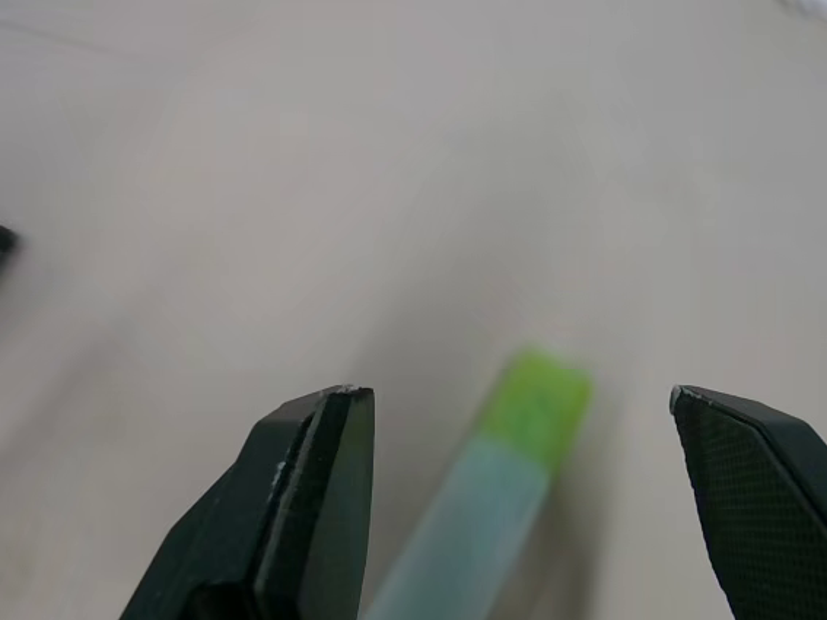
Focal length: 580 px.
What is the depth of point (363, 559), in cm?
8.5
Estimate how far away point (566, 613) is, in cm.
13.6
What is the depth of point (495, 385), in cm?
16.9
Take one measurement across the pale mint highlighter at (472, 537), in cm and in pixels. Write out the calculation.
Real size: about 2.5 cm
Opposite edges: (424, 514), (515, 558)
Apparent size = sqrt((515 - 424)^2 + (558 - 514)^2) = 101 px
